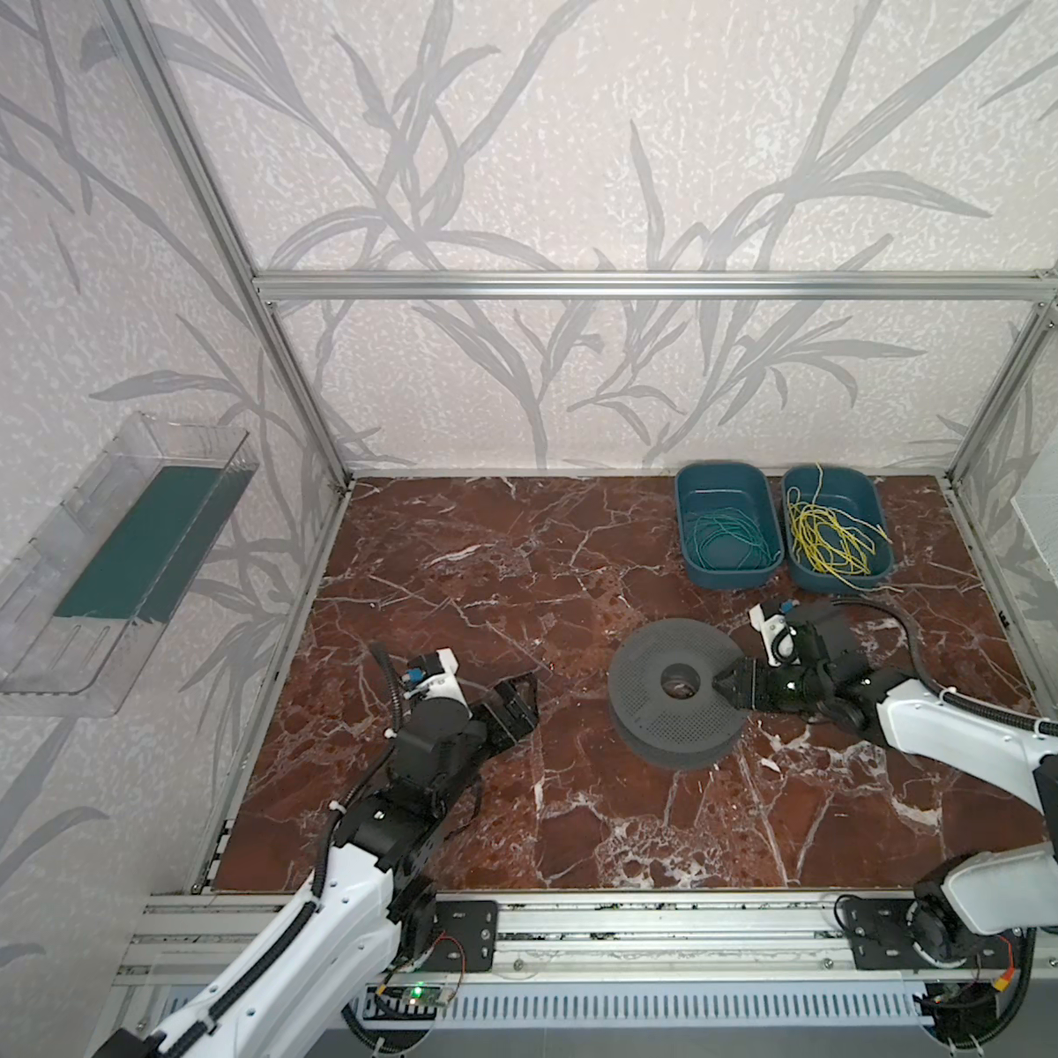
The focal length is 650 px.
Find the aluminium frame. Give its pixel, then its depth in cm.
(320, 424), 115.7 cm
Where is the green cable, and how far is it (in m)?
(721, 547), 1.139 m
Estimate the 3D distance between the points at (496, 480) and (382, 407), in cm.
24.1
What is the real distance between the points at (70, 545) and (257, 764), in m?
0.382
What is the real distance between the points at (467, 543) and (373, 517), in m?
0.187
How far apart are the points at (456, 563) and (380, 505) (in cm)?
20.9
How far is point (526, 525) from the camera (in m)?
1.164
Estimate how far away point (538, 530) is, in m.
1.158
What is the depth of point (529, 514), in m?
1.181
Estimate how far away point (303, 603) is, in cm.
111.2
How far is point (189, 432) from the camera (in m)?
0.879
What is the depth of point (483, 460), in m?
1.260
